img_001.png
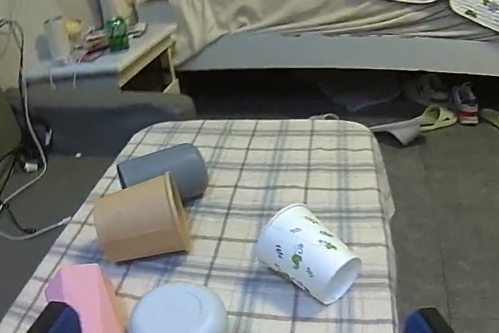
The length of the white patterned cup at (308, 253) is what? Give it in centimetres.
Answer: 10 centimeters
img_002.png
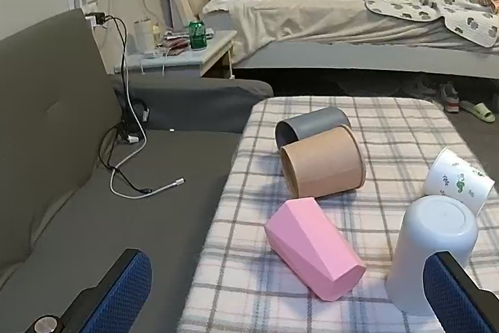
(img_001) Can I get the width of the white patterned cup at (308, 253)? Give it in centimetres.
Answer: 6 centimeters
